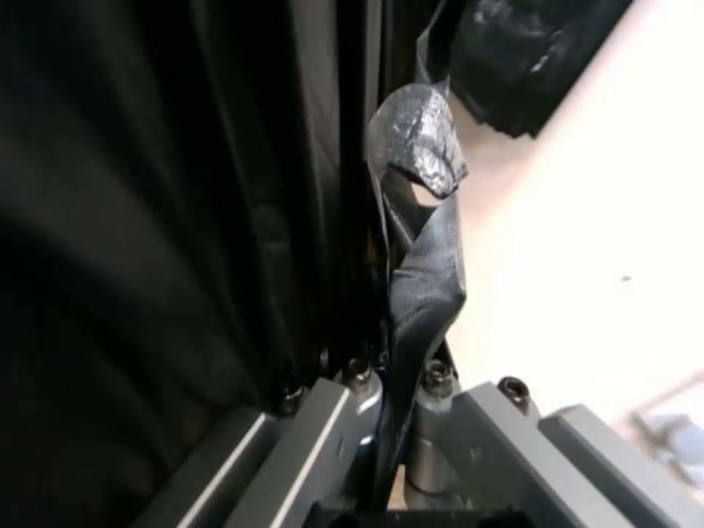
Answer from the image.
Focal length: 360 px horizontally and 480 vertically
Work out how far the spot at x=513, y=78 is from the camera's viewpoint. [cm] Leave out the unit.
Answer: 31.7
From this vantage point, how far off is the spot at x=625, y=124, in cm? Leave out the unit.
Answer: 32.6
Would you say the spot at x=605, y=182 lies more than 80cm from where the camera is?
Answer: No
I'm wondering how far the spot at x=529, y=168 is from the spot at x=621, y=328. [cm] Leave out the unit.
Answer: 16.7
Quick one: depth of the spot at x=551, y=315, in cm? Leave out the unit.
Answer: 42.4
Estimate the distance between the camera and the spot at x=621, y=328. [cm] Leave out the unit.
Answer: 38.7
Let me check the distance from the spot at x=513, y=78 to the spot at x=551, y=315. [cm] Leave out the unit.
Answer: 22.2
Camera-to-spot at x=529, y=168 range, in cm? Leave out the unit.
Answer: 38.3
